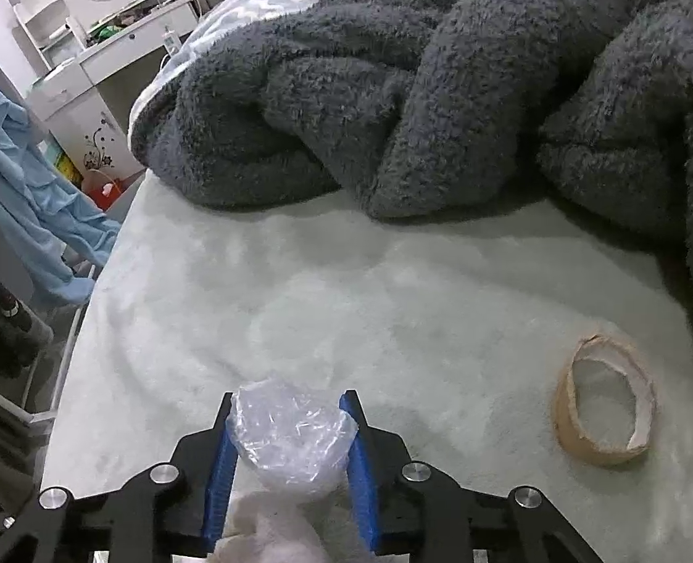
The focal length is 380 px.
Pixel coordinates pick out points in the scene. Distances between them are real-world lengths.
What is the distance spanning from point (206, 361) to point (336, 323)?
2.98 inches

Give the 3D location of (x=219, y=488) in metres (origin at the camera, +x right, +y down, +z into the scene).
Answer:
(-0.028, 0.048, 0.075)

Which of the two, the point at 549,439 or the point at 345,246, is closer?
the point at 549,439

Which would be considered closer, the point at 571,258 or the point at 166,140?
the point at 571,258

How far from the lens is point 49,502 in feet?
0.16

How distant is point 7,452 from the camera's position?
58.8 cm

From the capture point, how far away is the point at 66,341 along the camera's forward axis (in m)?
0.93

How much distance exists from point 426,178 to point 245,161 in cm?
12.9

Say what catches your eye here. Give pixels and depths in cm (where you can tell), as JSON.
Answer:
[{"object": "crumpled clear plastic bag", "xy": [291, 436]}, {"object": "grey fleece blanket", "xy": [445, 91], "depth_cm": 17.2}]

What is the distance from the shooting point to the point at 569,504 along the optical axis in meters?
0.11

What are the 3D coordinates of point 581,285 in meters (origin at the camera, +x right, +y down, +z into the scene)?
(0.126, 0.000, 0.173)

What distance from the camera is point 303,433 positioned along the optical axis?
9.8 centimetres

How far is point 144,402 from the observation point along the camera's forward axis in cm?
18.8

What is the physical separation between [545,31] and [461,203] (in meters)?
0.11

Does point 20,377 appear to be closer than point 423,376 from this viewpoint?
No

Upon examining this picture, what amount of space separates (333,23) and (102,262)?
3.855 feet

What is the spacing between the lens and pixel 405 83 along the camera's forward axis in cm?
22.2

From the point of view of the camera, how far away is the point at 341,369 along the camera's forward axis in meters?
0.18
